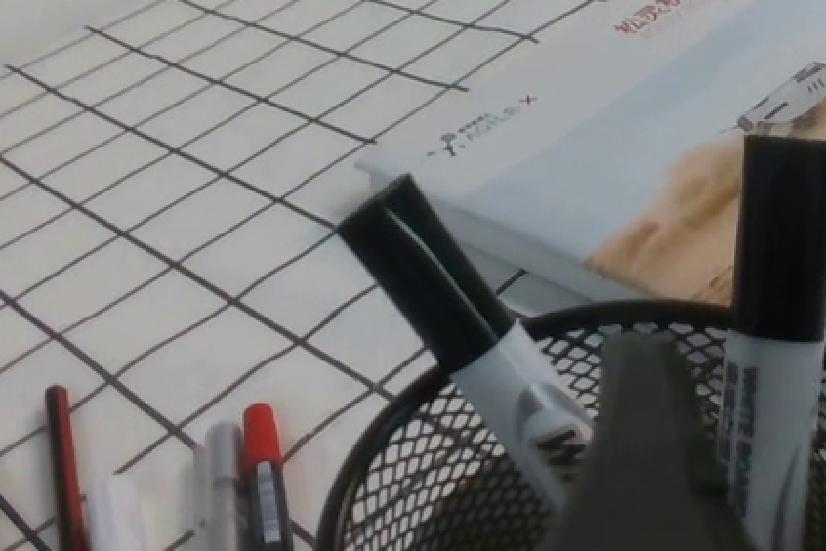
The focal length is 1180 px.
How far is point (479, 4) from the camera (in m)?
0.582
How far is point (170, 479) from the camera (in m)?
0.339
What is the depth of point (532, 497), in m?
0.216
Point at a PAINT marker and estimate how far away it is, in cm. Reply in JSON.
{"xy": [399, 237], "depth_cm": 18.7}
